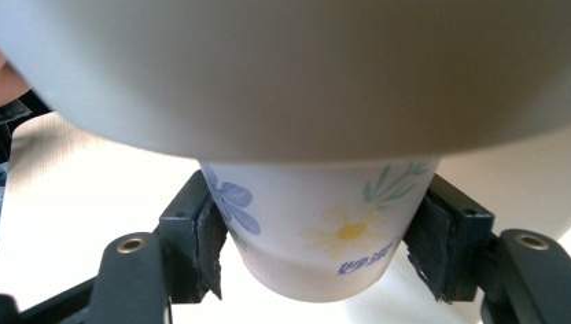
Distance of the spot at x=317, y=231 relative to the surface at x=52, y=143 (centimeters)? 37.6
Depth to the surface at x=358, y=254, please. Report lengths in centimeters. 7.1
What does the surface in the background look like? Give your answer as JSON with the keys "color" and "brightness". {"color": "pale cream or white", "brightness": "bright"}
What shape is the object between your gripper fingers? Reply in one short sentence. It is round and tapers toward its lower end.
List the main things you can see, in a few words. Floral cup, black gripper fingers, pale surface
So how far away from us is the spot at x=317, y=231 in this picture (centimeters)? 6.3
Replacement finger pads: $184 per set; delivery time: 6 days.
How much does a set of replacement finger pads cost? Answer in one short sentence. A set of replacement finger pads costs $184.
